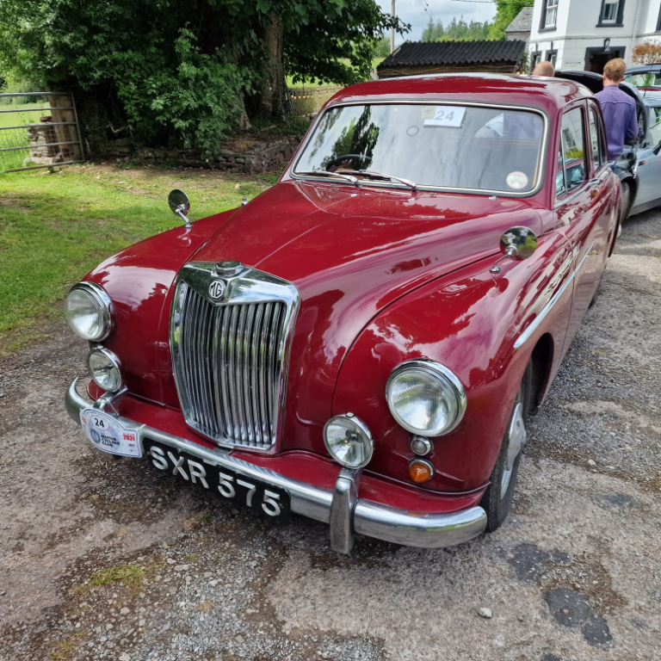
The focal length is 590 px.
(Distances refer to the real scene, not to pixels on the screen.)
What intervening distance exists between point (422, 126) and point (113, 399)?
2267mm

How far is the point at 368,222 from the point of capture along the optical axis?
2.88 meters

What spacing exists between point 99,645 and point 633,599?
207cm

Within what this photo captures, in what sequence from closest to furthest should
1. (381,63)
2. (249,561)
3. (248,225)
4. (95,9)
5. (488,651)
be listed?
(488,651) < (249,561) < (248,225) < (95,9) < (381,63)

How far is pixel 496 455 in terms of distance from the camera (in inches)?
87.4

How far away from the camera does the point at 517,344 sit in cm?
225

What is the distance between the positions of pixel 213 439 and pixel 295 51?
14.0 m

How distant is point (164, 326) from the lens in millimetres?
2646

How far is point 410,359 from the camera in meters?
2.07

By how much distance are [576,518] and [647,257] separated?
17.3 ft

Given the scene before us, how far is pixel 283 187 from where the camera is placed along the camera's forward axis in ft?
11.9

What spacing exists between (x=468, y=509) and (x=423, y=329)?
2.22ft

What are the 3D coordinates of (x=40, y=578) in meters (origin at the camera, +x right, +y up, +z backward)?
(-1.20, -1.03, -2.44)

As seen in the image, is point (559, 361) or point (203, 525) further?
point (559, 361)

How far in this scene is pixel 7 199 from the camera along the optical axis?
9117mm

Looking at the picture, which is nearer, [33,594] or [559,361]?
[33,594]

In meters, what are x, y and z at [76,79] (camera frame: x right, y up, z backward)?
(-5.13, 5.06, -11.87)

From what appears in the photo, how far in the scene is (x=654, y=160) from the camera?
772 centimetres

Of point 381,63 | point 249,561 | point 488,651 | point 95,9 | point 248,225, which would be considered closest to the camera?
point 488,651

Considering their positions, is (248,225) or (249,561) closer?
(249,561)

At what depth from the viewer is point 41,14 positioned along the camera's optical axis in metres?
10.2

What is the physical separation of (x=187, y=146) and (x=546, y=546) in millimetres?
10338

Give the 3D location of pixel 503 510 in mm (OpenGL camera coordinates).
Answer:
(782, -813, -2650)
